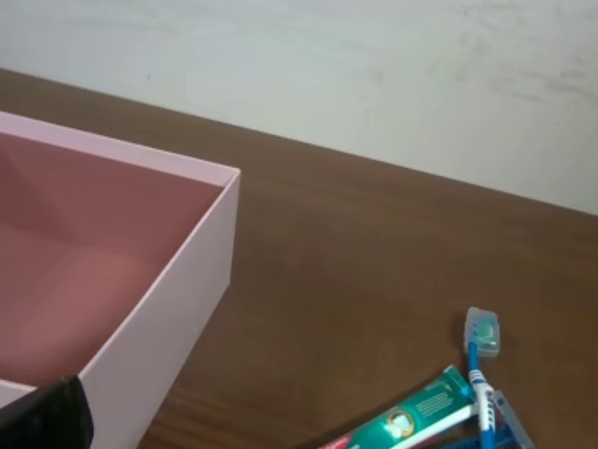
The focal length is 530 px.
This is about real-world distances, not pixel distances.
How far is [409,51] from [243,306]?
0.344 meters

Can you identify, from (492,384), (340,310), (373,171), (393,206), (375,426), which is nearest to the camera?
(375,426)

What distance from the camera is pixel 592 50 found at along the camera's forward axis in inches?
20.28

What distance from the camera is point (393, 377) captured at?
339 millimetres

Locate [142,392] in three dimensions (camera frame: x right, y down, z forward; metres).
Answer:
(-0.072, 0.078, 0.258)

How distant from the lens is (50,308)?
13.82 inches

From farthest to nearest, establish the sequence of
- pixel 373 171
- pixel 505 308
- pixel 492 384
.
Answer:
pixel 373 171
pixel 505 308
pixel 492 384

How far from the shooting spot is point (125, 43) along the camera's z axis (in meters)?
0.643

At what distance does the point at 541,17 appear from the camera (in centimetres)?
51.3

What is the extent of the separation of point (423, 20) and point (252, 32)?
0.622 ft

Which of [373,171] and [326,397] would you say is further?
[373,171]

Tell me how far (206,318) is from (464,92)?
0.383 metres

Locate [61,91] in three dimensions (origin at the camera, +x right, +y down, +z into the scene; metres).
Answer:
(-0.286, -0.162, 0.669)

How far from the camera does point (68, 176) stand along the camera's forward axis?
375 mm

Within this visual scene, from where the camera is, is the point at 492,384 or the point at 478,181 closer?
the point at 492,384

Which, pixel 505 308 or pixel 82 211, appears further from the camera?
pixel 505 308

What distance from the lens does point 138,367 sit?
0.246 m

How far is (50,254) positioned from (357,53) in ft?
1.207

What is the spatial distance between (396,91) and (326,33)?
0.100 meters

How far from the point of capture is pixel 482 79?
55.8 cm

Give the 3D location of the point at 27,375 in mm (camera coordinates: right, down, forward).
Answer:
(-147, 82, 306)

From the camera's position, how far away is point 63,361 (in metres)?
0.319

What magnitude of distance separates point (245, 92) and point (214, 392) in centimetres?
41.1
